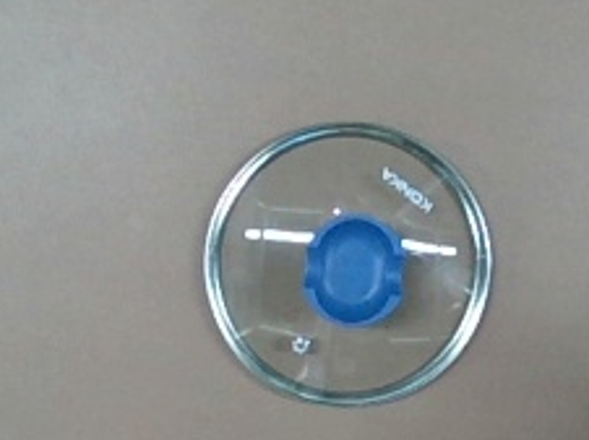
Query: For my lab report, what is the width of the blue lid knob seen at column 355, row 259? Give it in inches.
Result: 2.1
